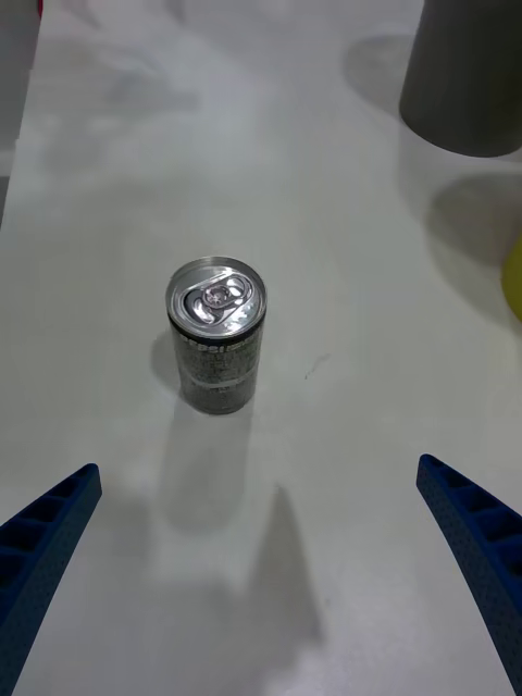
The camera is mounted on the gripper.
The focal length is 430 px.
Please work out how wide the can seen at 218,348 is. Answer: 5 cm
